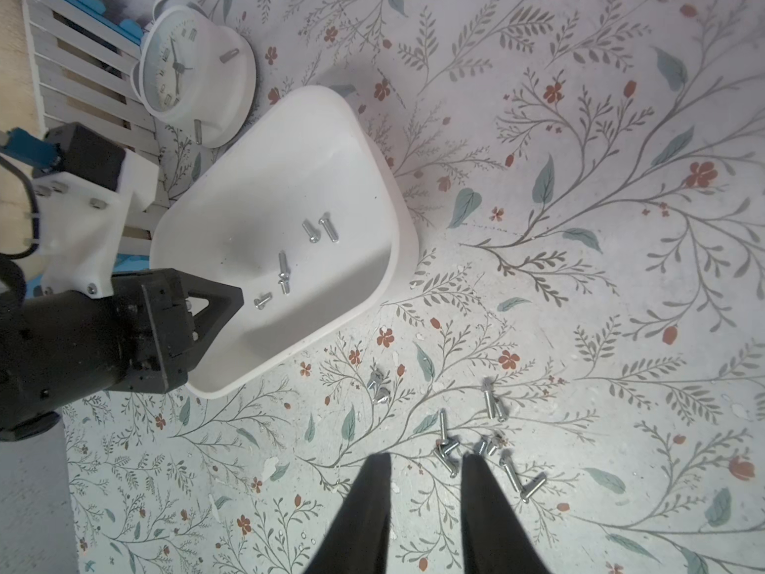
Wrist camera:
<question>On which side, left or right, of the fingers is the round white clock?
[A] left
[B] right</question>
<answer>A</answer>
<question>Tell me how far into the scene the round white clock sits, measured from the camera.
[A] 41 mm
[B] 80 mm
[C] 156 mm
[D] 303 mm</question>
<answer>D</answer>
<question>For alignment with the screw seen at (436, 453), what lateral step should the arm take? [millimetres]</question>
<answer>8 mm to the right</answer>
<question>Is the gripper going to be short of the screw seen at (436, 453) even after moving 200 mm in the direction it points?
[A] No
[B] Yes</question>
<answer>A</answer>
